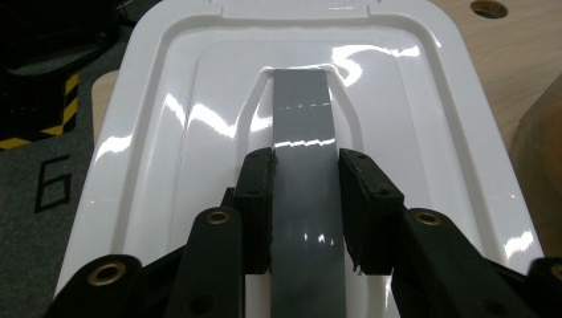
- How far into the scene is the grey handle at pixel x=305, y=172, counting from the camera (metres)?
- 0.096 m
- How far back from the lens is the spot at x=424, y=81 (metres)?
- 0.131 m
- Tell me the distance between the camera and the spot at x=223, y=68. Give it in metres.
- 0.133 m
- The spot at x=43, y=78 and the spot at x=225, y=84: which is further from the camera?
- The spot at x=43, y=78
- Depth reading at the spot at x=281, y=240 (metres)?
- 0.087 m
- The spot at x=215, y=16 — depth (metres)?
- 0.145 m
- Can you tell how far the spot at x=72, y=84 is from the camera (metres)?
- 1.284 m
